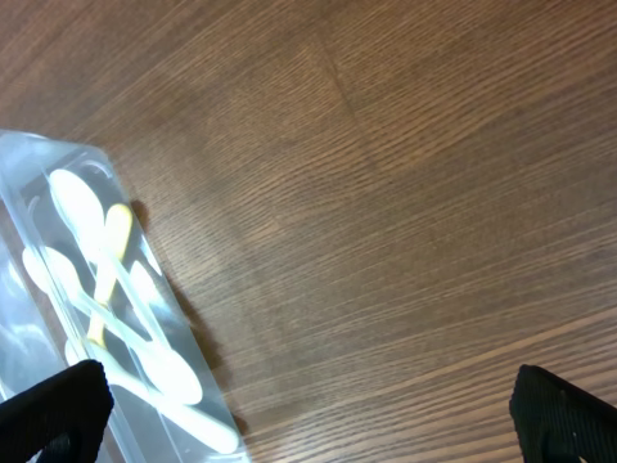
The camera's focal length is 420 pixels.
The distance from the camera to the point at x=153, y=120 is 11.9 inches.
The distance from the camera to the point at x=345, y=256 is 10.6 inches.
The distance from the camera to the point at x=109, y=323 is 12.7 inches.
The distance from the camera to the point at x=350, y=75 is 10.0 inches.
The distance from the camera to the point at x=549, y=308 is 9.2 inches.
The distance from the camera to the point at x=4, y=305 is 14.6 inches.
